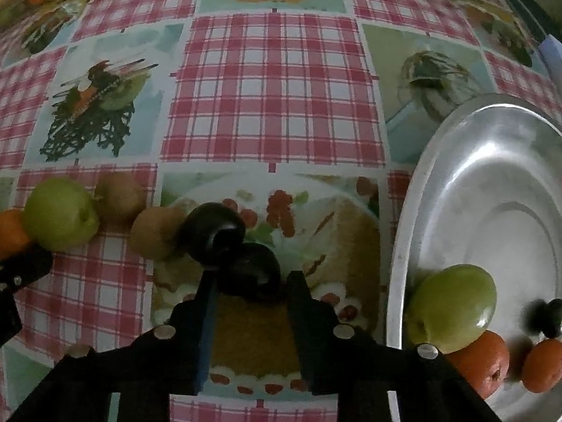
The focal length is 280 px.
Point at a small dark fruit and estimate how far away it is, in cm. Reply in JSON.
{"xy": [213, 230], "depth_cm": 11.3}
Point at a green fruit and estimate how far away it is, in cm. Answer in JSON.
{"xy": [60, 217], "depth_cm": 11.3}
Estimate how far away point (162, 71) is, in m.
0.163
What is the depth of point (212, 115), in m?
0.151
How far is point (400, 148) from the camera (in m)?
0.138
